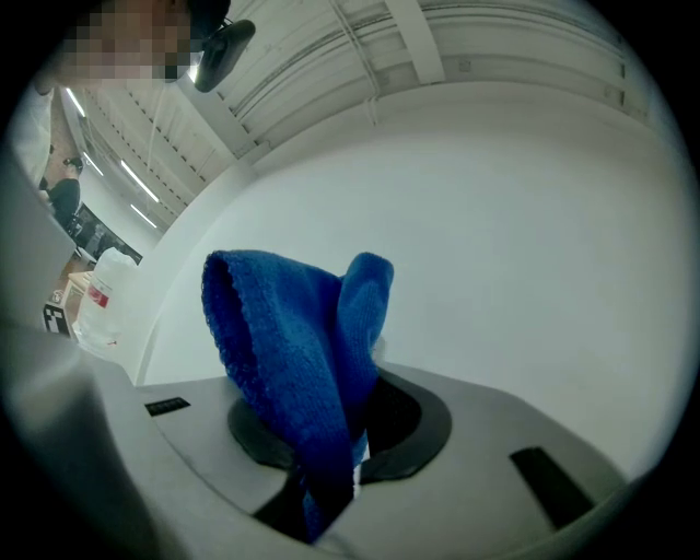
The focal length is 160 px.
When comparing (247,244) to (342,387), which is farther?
(247,244)

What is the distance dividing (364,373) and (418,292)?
111mm

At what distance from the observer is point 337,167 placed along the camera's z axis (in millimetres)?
482

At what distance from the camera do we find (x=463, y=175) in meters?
0.221

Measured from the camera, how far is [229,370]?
0.052 m

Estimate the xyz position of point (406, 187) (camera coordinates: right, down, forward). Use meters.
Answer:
(0.101, -0.161, 0.268)

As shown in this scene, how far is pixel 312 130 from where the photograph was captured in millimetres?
992

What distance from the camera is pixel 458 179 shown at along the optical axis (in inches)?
8.63

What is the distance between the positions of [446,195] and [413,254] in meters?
0.122

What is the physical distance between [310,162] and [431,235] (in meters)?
0.761

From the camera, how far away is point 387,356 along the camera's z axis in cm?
13.8

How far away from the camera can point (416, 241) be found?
19.4cm

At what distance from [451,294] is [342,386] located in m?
0.127

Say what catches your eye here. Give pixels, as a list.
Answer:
- cloth [290, 351]

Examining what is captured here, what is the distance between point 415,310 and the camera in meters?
0.150

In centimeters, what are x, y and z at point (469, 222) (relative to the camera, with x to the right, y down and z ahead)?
(14.7, -6.7, 17.1)

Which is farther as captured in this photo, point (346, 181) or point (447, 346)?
point (346, 181)

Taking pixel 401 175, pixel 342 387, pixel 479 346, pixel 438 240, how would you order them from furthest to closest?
pixel 401 175 > pixel 438 240 > pixel 479 346 > pixel 342 387
